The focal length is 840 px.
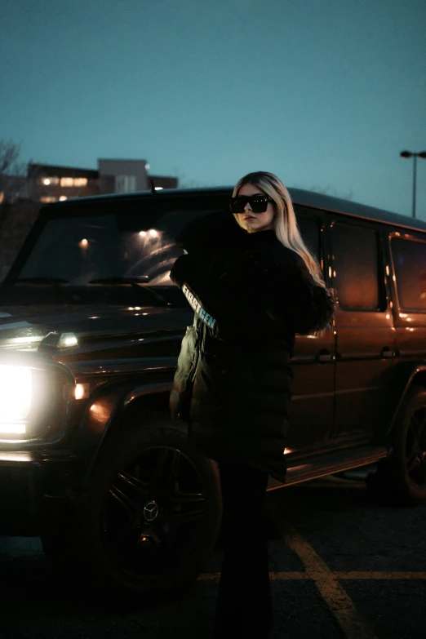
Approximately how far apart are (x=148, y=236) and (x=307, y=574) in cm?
207

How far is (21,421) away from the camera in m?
3.57

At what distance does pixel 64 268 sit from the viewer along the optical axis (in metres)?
4.97

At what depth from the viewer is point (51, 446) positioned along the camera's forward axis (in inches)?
139

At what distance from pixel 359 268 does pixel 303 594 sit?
2297 millimetres

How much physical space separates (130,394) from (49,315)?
2.17 ft

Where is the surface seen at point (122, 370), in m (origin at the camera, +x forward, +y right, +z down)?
(3.79, -0.41, 0.23)

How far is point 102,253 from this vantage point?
193 inches

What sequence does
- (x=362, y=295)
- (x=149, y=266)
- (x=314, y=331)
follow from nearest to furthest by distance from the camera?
(x=314, y=331) < (x=149, y=266) < (x=362, y=295)

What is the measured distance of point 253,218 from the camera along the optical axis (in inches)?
121

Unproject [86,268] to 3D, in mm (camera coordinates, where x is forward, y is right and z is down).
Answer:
(4871, -739, -295)

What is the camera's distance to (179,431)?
154 inches

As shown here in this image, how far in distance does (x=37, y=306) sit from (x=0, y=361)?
3.50ft

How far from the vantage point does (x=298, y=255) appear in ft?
10.1

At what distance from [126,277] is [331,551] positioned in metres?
2.05

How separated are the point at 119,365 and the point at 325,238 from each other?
1.96 m

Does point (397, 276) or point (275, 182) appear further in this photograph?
point (397, 276)

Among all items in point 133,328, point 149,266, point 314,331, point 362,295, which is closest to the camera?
point 314,331

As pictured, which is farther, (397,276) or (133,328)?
(397,276)

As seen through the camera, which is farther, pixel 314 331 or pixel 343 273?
pixel 343 273

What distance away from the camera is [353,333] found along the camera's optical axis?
5.34m

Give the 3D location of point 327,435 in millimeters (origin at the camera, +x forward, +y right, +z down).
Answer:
(5121, 702, 710)

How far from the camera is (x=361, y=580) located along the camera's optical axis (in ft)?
14.6
